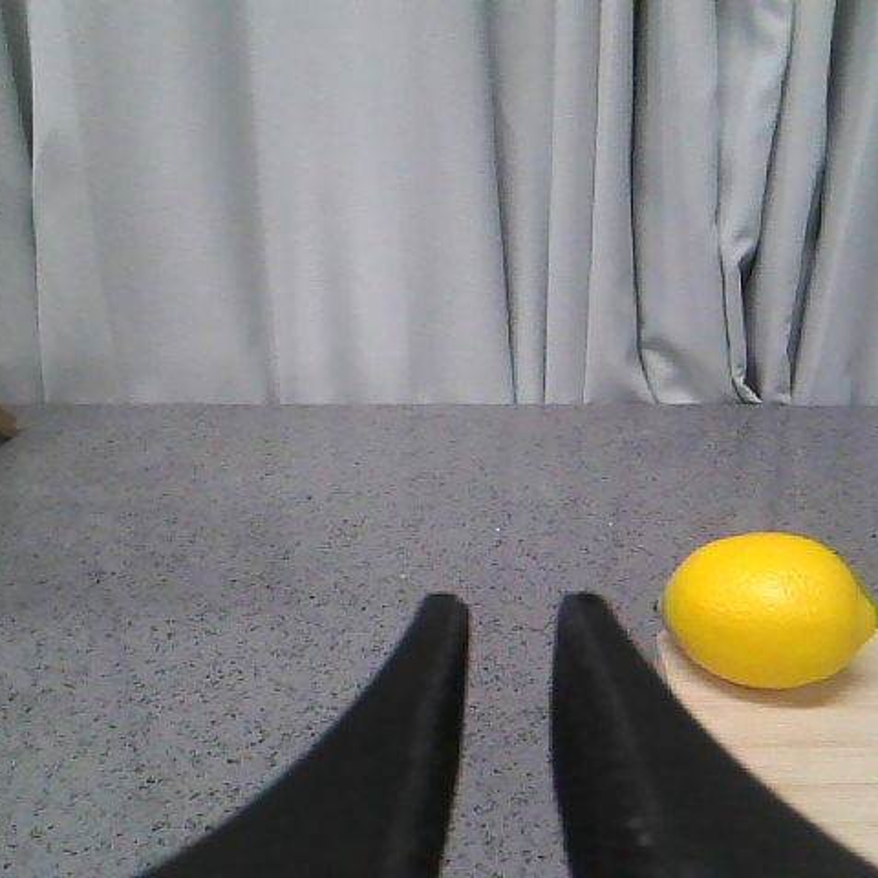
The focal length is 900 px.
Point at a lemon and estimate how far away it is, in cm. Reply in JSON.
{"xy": [767, 611], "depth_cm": 37.7}
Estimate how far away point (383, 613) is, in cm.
48.4
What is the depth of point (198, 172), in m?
0.67
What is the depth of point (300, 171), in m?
0.68
